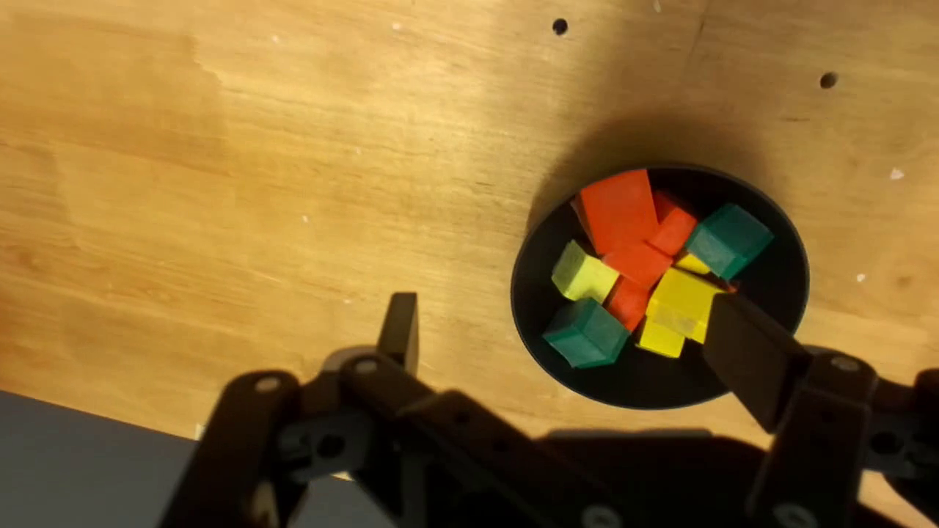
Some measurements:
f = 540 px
estimated width of the green block at (585, 334) (m) = 0.05
the red block at (620, 221) ↔ the green block at (585, 334) distance (m) = 0.08
the green block at (585, 334) distance from viewpoint (m) = 0.34
required jaw opening for the red block at (620, 221) (m) = 0.04
the yellow block at (585, 277) distance from viewpoint (m) = 0.36
